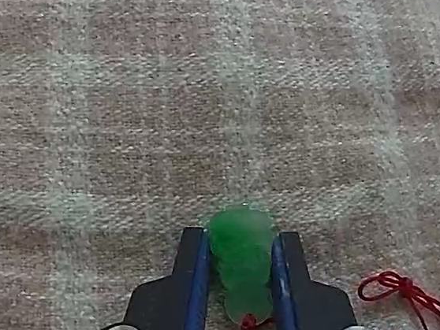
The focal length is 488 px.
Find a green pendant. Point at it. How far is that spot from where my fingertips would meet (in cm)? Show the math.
Where the fingertips would meet: at (235, 248), depth ≈ 13.1 cm
Green pendant: at (241, 256), depth ≈ 11.8 cm
Ahead = object depth - fingertip depth = 11.8 - 13.1 = -1.3 cm
Right of the fingertips ≈ 0.2 cm
Down from the fingertips ≈ -0.1 cm
Straight-line distance = √(ahead² + right² + down²) = √((-1.3)² + 0.2² + (-0.1)²) = 1.3 cm
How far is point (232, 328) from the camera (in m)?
0.12
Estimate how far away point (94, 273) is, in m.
0.11
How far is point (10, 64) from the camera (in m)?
0.12
